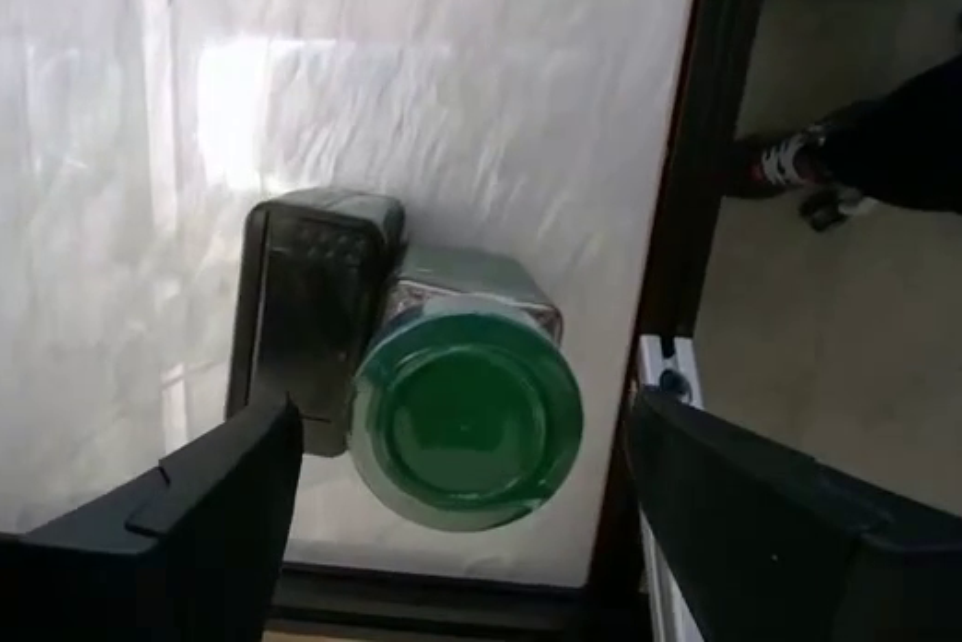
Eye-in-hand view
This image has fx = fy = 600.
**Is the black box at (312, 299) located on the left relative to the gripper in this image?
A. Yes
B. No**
A

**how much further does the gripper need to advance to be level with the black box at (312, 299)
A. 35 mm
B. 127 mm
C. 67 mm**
A

